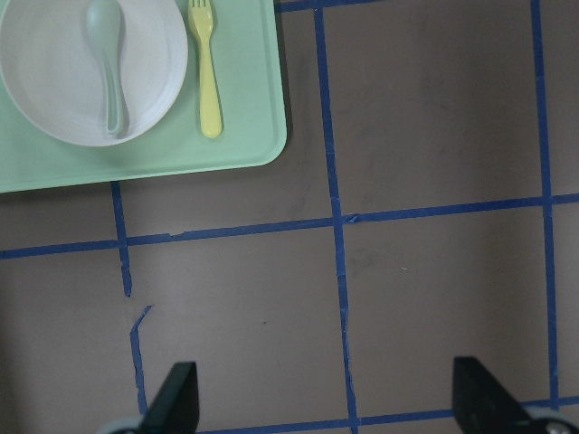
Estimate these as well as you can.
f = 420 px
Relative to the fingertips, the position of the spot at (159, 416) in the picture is lower.
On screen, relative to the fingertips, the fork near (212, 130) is higher.
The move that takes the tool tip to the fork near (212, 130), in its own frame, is 102 millimetres left, 122 millimetres up and 313 millimetres forward.
